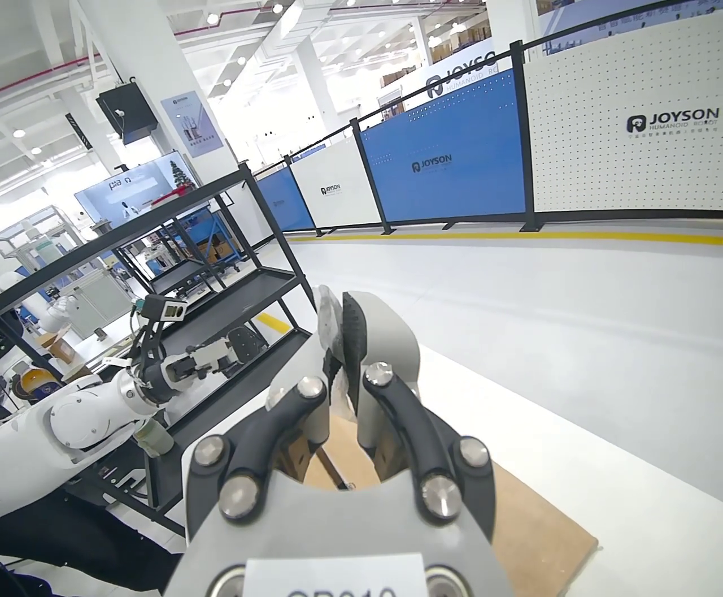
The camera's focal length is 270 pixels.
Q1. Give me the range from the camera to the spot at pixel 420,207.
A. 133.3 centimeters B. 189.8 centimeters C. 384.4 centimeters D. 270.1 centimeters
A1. D. 270.1 centimeters

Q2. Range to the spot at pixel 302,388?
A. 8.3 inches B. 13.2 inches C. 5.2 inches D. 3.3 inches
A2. D. 3.3 inches

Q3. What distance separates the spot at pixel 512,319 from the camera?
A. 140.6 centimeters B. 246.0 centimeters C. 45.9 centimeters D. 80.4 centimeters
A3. A. 140.6 centimeters

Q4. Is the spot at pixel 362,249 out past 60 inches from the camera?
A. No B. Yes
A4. B. Yes

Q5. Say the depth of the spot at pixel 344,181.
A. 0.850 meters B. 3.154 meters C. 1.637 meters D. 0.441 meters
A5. B. 3.154 meters

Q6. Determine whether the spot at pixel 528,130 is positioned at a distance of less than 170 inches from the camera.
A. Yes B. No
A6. A. Yes

